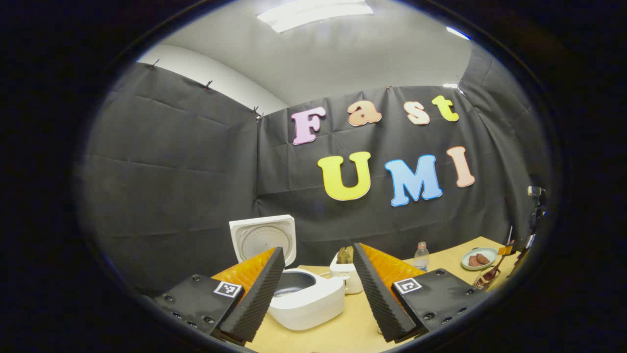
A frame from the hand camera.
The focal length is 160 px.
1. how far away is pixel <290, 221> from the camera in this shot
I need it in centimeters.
59.4 centimeters
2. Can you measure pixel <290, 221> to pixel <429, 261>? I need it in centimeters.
78.9 centimeters
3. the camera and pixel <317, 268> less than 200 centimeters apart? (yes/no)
Yes
